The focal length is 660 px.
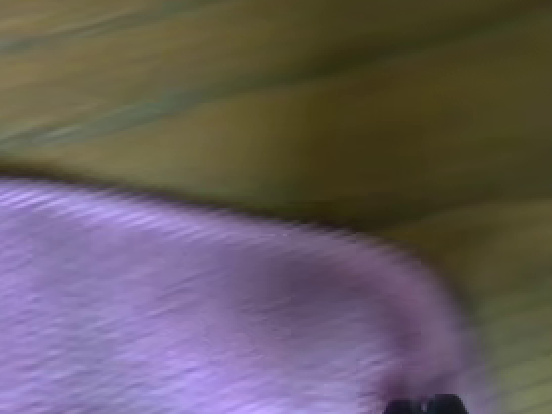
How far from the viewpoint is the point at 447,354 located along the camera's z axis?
12.2 centimetres

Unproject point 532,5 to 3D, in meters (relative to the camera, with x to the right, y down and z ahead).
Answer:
(0.047, -0.038, 0.114)

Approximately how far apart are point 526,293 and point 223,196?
0.060 m

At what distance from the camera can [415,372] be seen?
4.84 inches

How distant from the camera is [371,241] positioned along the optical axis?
0.122m

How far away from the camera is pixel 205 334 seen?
0.126 m

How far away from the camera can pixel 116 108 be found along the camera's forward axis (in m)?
0.124

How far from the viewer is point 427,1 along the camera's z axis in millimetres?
117

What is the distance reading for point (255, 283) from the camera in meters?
0.124

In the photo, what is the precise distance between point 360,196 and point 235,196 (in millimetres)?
23

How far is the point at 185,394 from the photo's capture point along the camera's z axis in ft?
0.420

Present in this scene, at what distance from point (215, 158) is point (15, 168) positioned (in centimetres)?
3.4

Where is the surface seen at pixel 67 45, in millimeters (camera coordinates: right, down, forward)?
(-35, -28, 124)

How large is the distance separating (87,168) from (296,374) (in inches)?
2.09

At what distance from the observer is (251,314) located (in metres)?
0.125

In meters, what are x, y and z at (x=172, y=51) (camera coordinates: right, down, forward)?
(-0.017, -0.028, 0.122)

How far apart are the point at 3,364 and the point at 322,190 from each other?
2.56 inches

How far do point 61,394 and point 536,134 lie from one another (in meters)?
0.100
